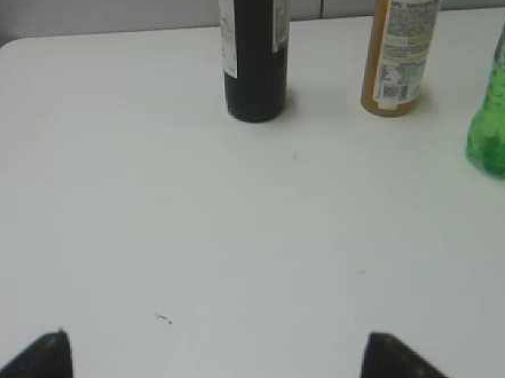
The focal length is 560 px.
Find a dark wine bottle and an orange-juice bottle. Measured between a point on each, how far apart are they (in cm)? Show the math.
Dark wine bottle: pixel (254, 41), depth ≈ 47.3 cm
Orange-juice bottle: pixel (401, 41), depth ≈ 45.7 cm
Offset in the image plane ≈ 11.7 cm
Depth offset = 47.3 − 45.7 = 1.6 cm
Total distance = √(offset in the image plane² + depth offset²) = √(11.7² + 1.6²) = 11.8 cm
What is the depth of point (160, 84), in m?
0.590
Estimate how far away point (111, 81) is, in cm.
60.0
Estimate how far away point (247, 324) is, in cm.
38.6
